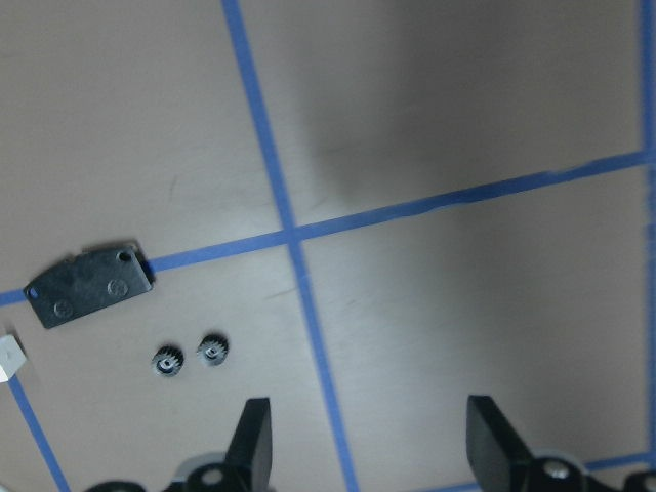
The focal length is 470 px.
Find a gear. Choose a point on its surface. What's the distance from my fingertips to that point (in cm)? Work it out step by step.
Where the fingertips would meet: at (367, 417), depth ≈ 16.0 cm
Gear: at (167, 363), depth ≈ 35.9 cm
Forward = object depth − fingertip depth = 35.9 − 16.0 = 19.9 cm
Right of the fingertips ≈ -13.7 cm
Down from the fingertips ≈ 3.1 cm
Total distance = √(forward² + right² + down²) = √(19.9² + (-13.7)² + 3.1²) = 24.4 cm
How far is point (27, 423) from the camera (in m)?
0.38
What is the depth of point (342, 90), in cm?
30.2
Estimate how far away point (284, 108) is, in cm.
30.5
